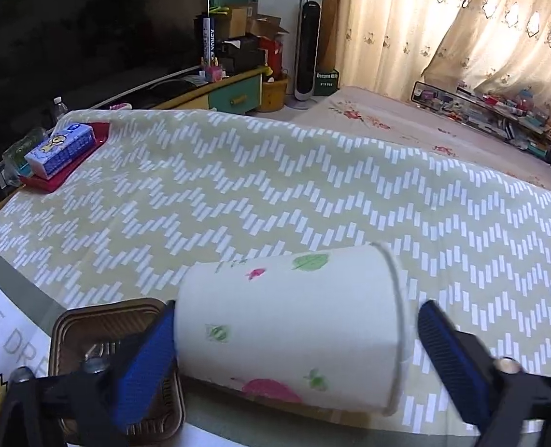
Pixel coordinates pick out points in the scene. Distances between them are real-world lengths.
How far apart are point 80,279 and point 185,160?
0.473 feet

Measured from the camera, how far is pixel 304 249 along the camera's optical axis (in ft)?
0.642

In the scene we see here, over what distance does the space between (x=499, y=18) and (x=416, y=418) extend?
8.962ft

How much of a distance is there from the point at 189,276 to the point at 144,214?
0.404 ft

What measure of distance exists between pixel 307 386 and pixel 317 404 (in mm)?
12

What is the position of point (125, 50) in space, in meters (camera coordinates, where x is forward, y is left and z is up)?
(1.232, 0.815, 0.903)

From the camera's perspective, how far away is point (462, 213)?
21.5 centimetres

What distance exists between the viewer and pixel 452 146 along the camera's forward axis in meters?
1.484

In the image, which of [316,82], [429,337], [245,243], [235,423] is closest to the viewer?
[429,337]

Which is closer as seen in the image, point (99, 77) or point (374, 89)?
point (99, 77)

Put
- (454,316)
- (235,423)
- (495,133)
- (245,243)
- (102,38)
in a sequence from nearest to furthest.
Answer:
(235,423) < (454,316) < (245,243) < (102,38) < (495,133)

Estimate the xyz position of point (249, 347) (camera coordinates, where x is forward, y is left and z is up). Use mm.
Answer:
(98, 10, -43)

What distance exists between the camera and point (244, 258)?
18.9 centimetres

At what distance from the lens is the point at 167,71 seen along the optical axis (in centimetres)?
152.6

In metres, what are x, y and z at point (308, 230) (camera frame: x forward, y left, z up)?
(0.208, -0.023, -0.005)

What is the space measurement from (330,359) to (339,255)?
43mm

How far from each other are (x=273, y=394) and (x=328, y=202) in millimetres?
159

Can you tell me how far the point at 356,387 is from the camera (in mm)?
89

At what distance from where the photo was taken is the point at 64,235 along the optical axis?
198 millimetres

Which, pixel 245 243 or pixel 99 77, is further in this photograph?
pixel 99 77

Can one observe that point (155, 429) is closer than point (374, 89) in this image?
Yes

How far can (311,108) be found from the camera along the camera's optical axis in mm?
1751

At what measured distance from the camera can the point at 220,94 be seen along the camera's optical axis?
63.58 inches
